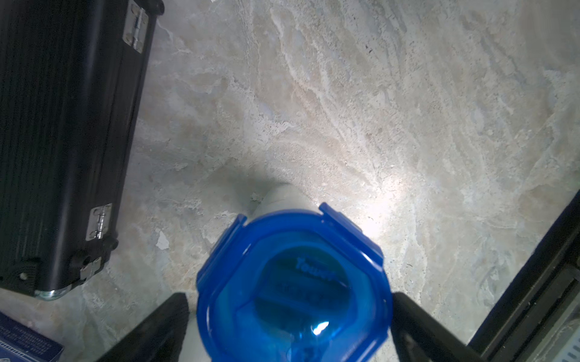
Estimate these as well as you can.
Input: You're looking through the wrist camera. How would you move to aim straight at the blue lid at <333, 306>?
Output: You'd go 22 mm to the right and 0 mm down.
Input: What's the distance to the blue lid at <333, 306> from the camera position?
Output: Looks like 93 mm.
